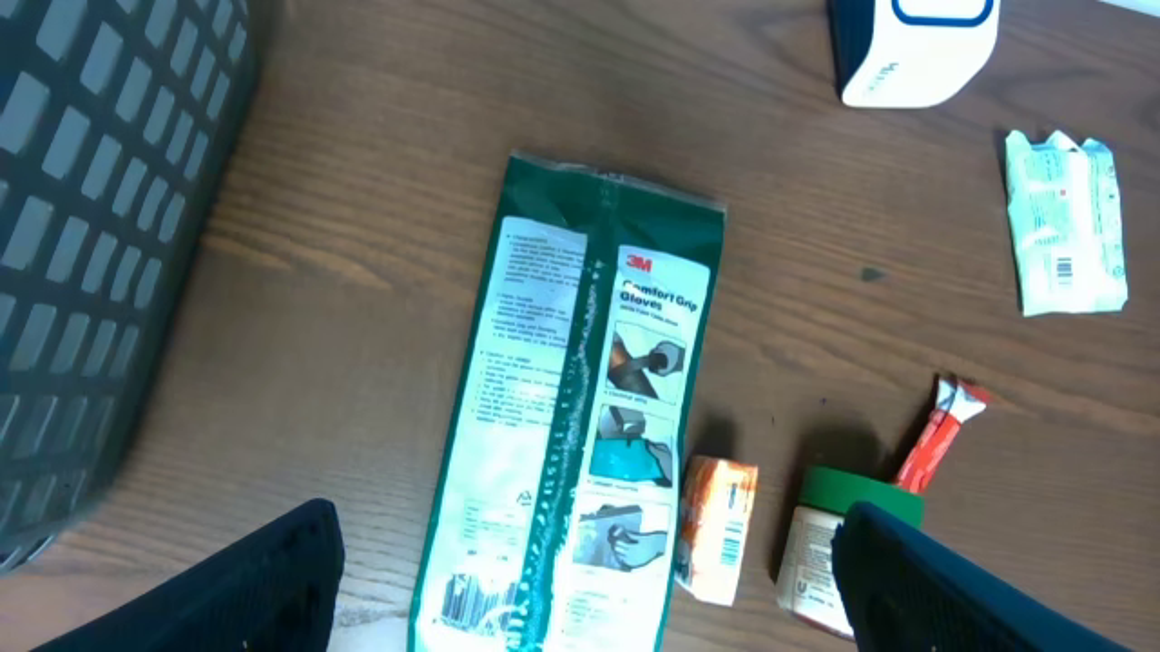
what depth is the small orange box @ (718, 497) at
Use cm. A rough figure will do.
approx. 32 cm
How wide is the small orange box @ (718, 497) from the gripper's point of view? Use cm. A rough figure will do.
approx. 3 cm
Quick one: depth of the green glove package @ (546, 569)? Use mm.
approx. 311 mm
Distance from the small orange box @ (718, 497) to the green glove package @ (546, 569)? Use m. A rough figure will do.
approx. 0.10 m
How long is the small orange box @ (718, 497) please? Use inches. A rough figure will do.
approx. 3 in
